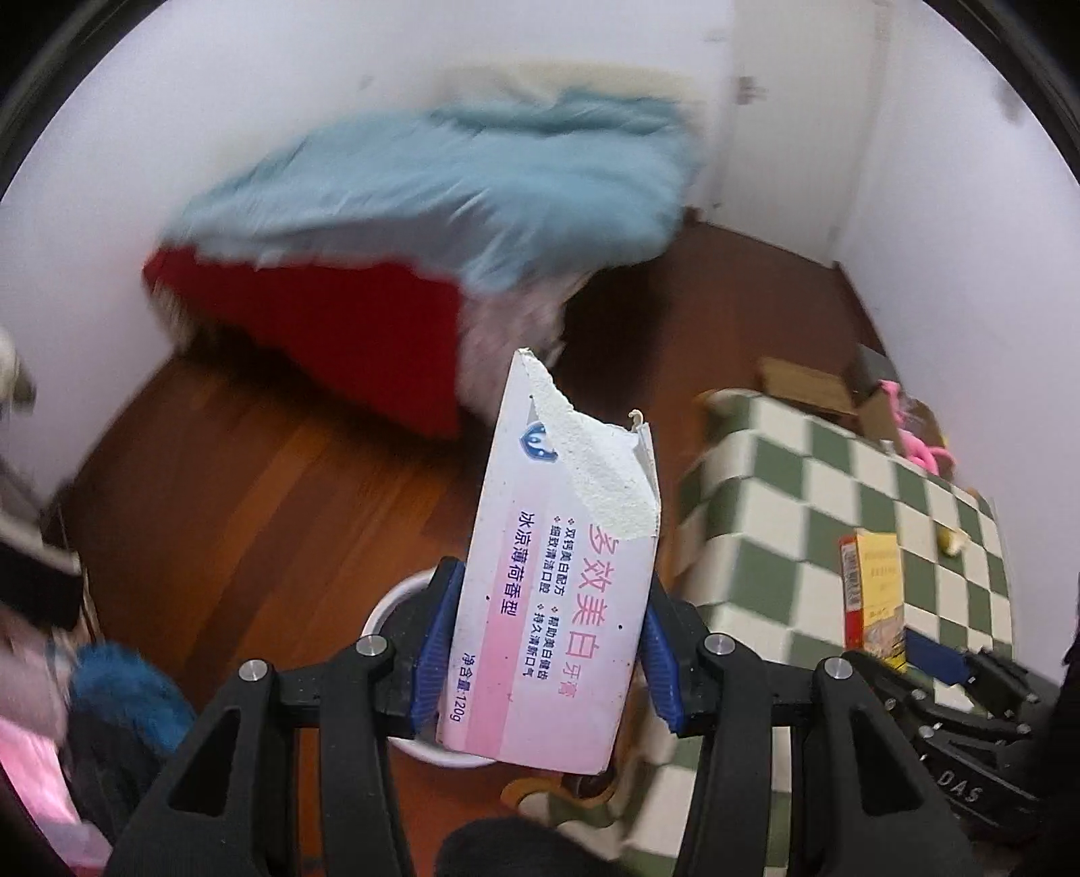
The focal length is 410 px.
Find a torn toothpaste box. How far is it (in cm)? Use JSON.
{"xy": [554, 594], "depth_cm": 9.2}
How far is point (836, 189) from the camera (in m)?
1.59
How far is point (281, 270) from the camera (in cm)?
72.1
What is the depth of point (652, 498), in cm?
9.9
